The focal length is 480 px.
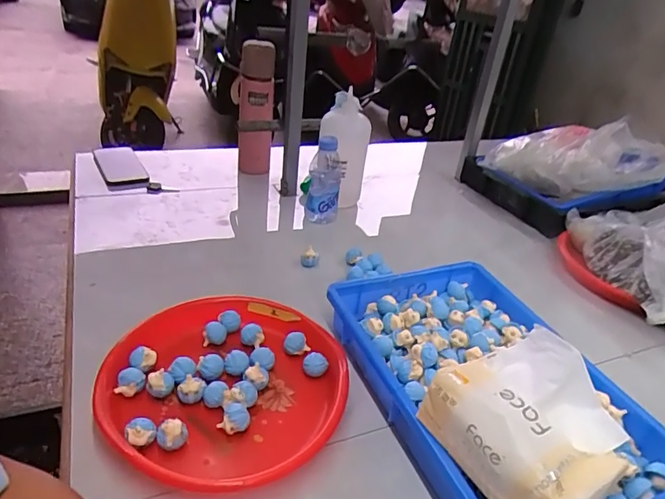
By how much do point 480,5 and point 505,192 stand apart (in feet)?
6.228

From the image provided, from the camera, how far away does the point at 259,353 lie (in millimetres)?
548

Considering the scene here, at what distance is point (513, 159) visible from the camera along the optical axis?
3.147 ft

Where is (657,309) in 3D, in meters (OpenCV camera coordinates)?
(0.438, 0.081, 0.651)

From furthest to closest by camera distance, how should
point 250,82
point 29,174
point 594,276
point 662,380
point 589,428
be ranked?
point 29,174
point 250,82
point 594,276
point 662,380
point 589,428

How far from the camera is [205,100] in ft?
9.033

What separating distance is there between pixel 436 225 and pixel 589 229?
280 millimetres

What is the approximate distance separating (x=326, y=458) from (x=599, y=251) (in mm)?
573

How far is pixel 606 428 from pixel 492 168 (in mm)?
699

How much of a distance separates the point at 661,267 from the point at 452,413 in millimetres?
450

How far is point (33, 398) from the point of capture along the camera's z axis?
1.305m

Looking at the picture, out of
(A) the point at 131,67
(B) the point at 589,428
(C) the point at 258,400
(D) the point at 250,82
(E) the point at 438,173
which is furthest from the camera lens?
(A) the point at 131,67

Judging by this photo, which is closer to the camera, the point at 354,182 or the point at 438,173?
the point at 354,182

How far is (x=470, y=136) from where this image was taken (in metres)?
1.043

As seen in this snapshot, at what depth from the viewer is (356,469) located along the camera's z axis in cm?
47.3

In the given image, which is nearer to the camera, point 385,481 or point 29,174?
point 385,481

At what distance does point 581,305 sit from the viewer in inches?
29.68

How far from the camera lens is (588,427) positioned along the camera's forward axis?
1.362ft

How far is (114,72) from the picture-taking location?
6.808ft

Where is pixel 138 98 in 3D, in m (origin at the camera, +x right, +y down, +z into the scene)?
(-0.856, -0.663, 2.130)

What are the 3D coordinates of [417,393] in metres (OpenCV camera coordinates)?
(0.086, 0.145, 0.489)

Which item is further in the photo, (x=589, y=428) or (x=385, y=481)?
(x=385, y=481)

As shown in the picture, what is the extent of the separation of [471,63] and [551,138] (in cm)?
160.0
